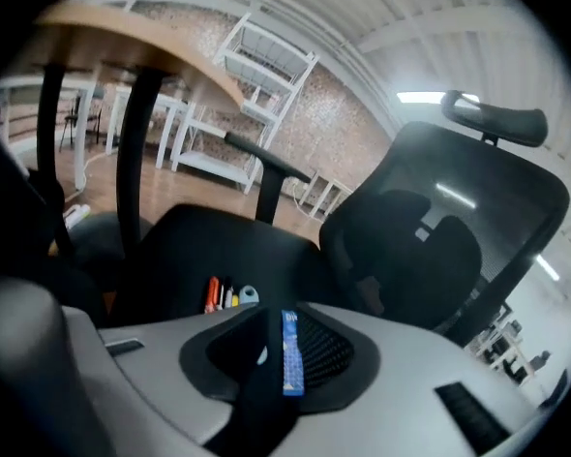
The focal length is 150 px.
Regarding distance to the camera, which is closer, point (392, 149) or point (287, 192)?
point (392, 149)

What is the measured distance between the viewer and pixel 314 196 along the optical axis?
2664 millimetres

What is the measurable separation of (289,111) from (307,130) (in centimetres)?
38.9

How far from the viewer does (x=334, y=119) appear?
1975mm

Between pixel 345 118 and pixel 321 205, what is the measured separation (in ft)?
5.341

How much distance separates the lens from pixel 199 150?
5.491 feet

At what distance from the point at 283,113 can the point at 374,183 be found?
5.116 feet

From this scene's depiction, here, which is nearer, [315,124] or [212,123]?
[212,123]

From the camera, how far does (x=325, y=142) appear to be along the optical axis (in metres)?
2.170

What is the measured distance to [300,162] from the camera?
2.272 metres

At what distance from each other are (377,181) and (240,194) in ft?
5.188

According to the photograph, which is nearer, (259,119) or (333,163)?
(259,119)

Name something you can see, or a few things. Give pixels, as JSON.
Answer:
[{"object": "pens", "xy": [227, 296]}]

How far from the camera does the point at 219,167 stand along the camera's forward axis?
5.022 feet

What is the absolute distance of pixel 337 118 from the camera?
1.976m

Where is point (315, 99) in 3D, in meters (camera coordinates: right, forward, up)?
(0.466, 1.748, 1.963)

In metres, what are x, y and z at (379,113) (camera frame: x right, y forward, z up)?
(1.774, 2.010, 2.145)

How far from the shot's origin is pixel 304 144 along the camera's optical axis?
212.5 cm
